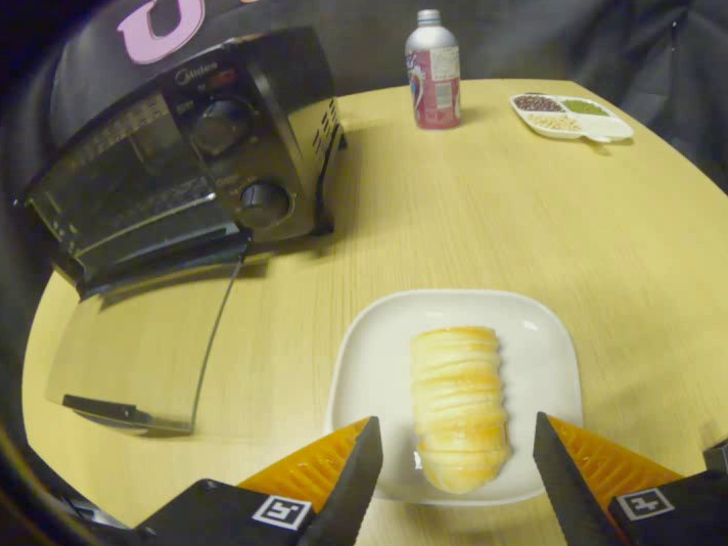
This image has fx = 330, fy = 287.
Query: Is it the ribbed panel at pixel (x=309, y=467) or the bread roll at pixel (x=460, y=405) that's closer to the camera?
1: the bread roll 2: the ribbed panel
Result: 2
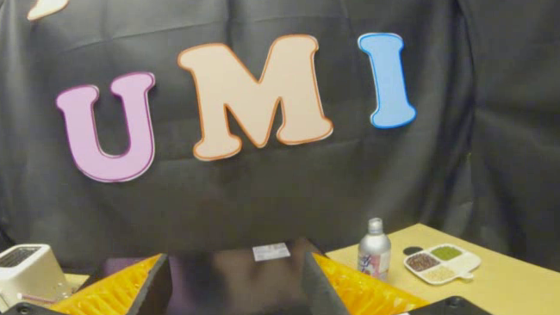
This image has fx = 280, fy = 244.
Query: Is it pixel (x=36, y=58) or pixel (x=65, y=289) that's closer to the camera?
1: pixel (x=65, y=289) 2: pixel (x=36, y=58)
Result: 1
